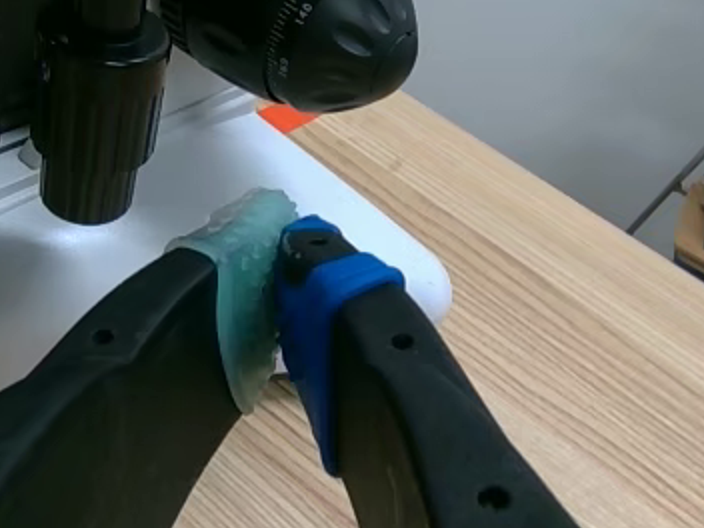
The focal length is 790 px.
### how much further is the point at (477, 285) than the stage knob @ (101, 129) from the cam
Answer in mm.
Approximately 181mm

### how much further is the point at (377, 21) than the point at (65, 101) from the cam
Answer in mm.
Approximately 35mm

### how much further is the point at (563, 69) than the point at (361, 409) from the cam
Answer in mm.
Approximately 1115mm

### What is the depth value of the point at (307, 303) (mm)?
Approximately 106mm

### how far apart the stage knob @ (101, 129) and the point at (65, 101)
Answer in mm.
Approximately 9mm

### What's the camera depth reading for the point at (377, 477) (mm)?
Approximately 87mm

